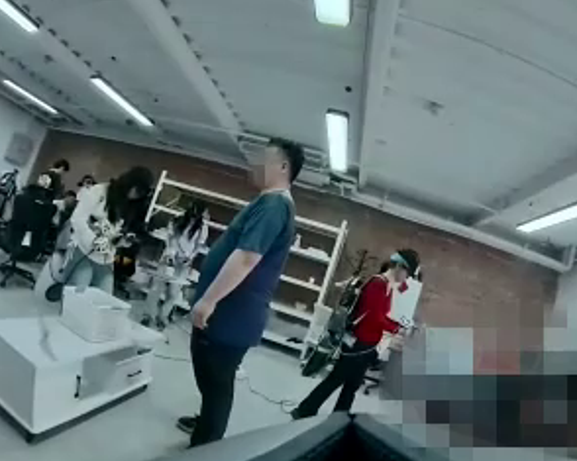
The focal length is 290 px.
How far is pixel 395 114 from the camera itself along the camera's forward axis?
267.7 cm

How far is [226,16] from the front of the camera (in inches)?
86.01

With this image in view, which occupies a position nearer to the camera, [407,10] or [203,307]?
[203,307]

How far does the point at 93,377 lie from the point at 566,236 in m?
5.496

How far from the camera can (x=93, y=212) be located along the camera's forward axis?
6.159ft

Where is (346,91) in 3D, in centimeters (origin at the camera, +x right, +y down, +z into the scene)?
(50.2, -131.3, 264.5)

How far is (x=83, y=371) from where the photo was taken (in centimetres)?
127.8

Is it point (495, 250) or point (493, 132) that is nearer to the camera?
point (493, 132)

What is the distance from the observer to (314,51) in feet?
7.493

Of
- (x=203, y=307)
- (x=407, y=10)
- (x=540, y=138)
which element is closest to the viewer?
(x=203, y=307)

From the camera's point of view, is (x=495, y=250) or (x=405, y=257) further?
(x=495, y=250)

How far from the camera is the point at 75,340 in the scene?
1375 millimetres

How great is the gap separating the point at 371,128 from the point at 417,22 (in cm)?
120.5

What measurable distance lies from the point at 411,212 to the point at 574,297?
9.471 feet

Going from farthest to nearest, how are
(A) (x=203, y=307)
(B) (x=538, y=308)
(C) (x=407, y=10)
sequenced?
1. (B) (x=538, y=308)
2. (C) (x=407, y=10)
3. (A) (x=203, y=307)

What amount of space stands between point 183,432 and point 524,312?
15.677ft

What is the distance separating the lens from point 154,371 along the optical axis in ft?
7.021

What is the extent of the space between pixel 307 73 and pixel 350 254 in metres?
2.602

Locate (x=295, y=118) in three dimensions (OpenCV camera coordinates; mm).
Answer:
(59, -1350, 3537)

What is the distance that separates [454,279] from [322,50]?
3543 mm

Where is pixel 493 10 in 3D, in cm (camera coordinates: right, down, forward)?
(106.4, -128.7, 123.2)

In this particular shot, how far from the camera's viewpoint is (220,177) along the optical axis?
4969 millimetres

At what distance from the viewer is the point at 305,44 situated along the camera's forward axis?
2232 mm
